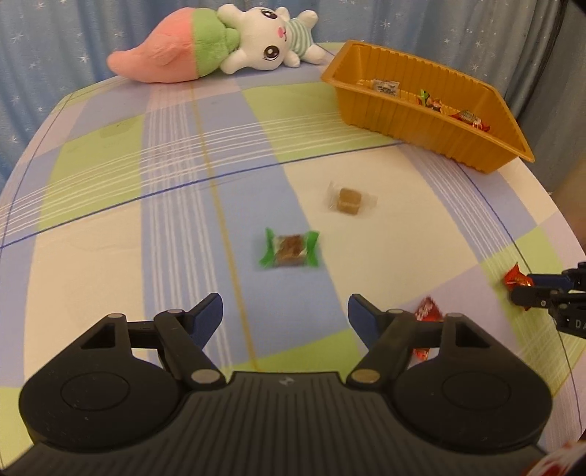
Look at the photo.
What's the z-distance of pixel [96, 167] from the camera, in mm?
Roughly 275 mm
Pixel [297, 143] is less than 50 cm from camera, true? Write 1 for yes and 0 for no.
1
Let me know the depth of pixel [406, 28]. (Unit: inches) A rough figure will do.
Roughly 25 in
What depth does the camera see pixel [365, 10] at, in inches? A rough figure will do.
Roughly 20 in
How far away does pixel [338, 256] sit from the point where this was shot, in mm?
Roughly 219 mm
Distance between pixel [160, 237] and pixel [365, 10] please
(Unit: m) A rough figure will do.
Roughly 0.71 m
